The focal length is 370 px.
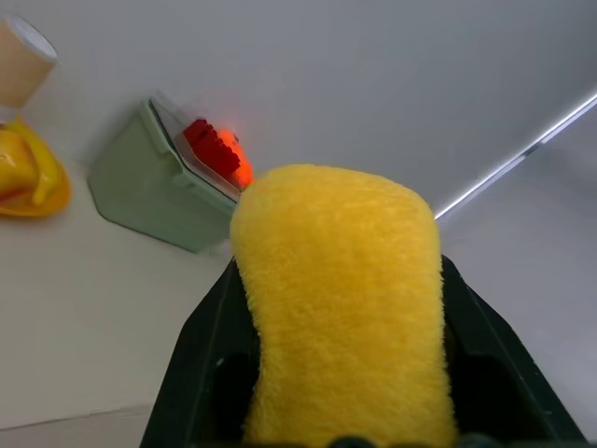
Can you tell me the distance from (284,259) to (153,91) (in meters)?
0.571

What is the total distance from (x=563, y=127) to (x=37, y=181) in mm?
1462

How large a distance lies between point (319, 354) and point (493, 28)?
977mm

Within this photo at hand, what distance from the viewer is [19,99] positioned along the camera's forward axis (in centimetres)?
36.8

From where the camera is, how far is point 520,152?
126.8cm

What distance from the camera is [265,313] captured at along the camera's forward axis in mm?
66

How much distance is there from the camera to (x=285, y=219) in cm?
6.9

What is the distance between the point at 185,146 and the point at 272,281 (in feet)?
1.672

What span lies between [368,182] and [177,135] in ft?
1.708

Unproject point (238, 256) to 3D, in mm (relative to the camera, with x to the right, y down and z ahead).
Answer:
(-12, 6, 75)

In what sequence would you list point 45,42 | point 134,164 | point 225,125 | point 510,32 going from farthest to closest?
point 510,32 → point 225,125 → point 134,164 → point 45,42

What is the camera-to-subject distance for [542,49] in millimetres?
937

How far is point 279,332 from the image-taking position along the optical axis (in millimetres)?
64

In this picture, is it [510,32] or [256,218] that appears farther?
[510,32]

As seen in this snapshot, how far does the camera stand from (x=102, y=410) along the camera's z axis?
1.067 feet

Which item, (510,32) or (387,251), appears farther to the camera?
(510,32)

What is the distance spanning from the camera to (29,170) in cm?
36.6

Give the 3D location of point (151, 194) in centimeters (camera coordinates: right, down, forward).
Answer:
(-20.4, -4.5, 51.5)

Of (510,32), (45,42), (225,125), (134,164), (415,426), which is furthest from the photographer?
(510,32)

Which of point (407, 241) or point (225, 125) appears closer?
point (407, 241)

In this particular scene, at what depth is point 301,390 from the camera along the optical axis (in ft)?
0.199

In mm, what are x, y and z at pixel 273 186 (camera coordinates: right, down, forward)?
(-5, -8, 76)

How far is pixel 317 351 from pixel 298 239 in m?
0.020
